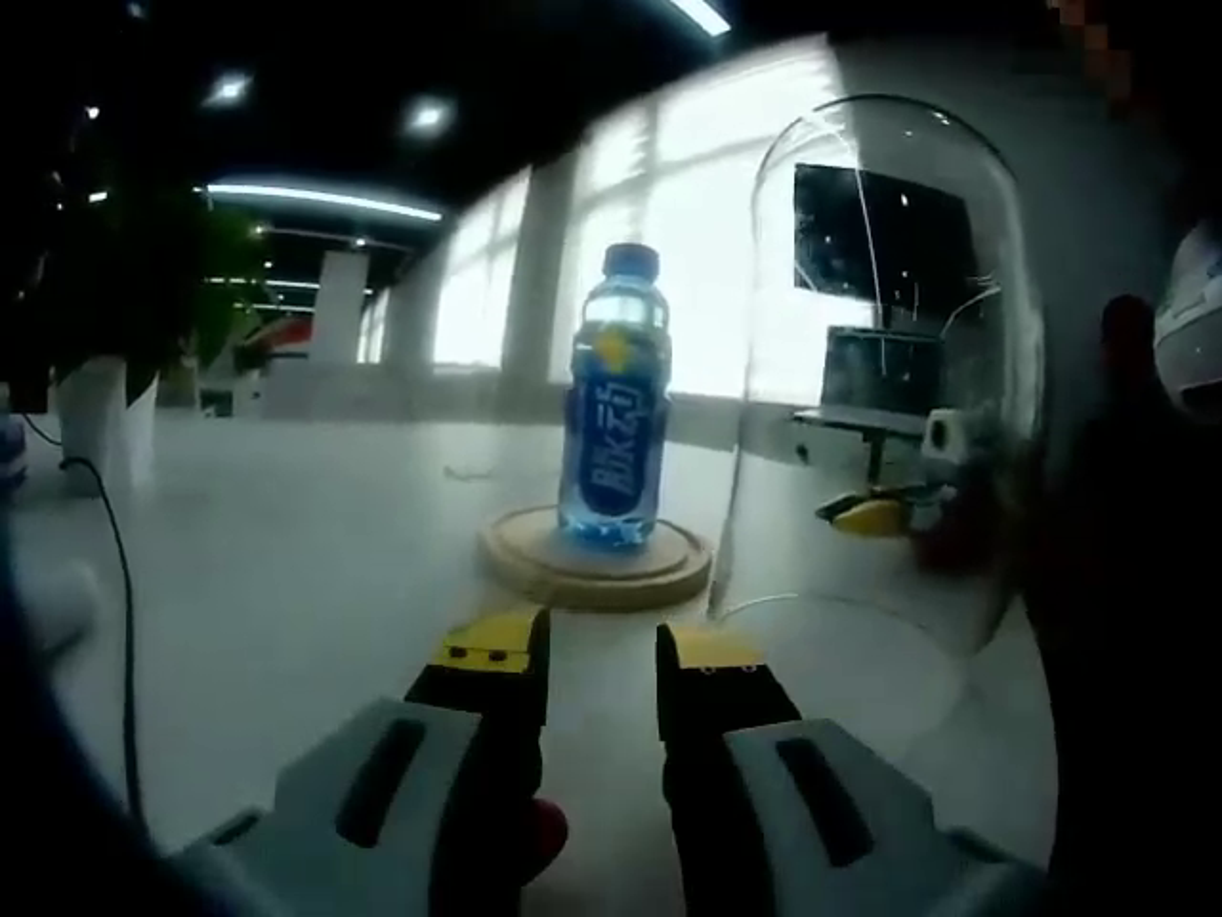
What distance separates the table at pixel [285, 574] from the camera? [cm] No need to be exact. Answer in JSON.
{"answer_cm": 18}
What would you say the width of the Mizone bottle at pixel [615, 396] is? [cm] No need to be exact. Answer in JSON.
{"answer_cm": 7}
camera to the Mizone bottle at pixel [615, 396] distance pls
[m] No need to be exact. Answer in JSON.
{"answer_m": 0.25}
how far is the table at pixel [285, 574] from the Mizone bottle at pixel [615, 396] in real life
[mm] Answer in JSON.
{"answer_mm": 249}
